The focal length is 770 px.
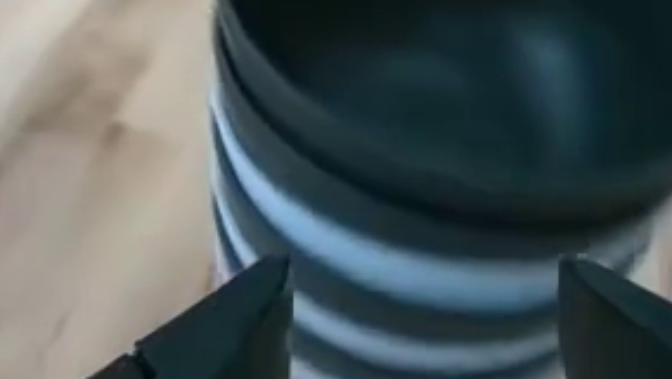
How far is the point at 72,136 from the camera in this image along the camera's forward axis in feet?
1.373

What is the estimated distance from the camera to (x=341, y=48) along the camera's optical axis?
27.6 centimetres

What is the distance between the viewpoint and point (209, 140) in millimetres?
429

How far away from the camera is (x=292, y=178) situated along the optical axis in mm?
195

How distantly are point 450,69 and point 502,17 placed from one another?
27mm

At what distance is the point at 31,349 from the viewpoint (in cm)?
33.7

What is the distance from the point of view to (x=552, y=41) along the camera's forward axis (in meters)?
0.272

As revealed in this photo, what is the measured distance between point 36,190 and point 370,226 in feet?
0.852

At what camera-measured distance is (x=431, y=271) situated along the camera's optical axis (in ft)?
0.628

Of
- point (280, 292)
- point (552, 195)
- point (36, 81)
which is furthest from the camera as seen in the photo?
point (36, 81)

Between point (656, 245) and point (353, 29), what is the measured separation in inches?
9.45

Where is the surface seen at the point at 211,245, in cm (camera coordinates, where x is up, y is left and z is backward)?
(-2.7, 6.1, -38.5)

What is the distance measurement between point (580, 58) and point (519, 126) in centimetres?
3.2

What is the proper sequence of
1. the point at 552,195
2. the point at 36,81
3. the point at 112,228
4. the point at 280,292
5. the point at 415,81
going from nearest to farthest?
the point at 280,292 < the point at 552,195 < the point at 415,81 < the point at 112,228 < the point at 36,81

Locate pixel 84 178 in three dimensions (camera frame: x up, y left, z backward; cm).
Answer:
(0.6, 13.1, -40.1)

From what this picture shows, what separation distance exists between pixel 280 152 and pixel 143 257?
20.1cm

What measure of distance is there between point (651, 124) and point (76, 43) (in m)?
0.352

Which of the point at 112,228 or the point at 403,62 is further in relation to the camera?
the point at 112,228

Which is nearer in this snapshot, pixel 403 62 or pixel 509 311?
pixel 509 311

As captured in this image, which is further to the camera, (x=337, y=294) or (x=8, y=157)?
(x=8, y=157)

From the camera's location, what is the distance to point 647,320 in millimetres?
82

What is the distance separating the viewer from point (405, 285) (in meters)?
0.197

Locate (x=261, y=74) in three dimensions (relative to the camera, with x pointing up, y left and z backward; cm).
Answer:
(2.9, 1.8, -19.0)
